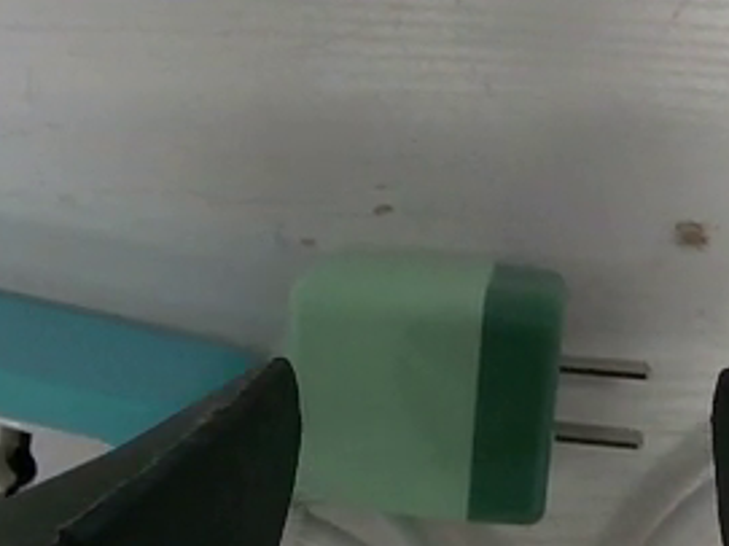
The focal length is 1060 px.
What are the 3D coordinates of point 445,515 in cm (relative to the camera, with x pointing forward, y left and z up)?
(17.6, -1.4, -4.0)

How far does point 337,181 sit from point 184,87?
1.23 inches

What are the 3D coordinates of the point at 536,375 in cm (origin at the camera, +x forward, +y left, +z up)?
(16.8, -2.8, -1.6)

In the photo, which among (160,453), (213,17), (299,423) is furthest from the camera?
(213,17)

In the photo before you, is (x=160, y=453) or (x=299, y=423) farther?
(x=299, y=423)

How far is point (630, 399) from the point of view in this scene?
0.194m

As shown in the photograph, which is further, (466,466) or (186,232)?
(186,232)

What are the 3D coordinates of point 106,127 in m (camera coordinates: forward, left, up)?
(0.198, 0.045, 0.026)

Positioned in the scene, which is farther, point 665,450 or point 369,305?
point 665,450

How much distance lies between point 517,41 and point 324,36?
0.034m

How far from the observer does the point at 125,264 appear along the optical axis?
20.4cm

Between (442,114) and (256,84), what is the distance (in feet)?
0.108

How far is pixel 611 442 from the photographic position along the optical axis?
0.196 meters

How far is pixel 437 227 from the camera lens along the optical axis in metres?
0.193

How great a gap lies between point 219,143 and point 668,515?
10.9 centimetres

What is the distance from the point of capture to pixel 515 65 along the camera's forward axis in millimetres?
183

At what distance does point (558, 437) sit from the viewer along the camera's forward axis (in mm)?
197

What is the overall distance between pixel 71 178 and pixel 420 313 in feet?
0.238

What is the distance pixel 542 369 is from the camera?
0.550ft

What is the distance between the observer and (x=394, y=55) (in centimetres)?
18.6

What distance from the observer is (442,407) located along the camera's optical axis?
0.564ft

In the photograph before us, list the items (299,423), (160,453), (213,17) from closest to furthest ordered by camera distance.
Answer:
(160,453)
(299,423)
(213,17)
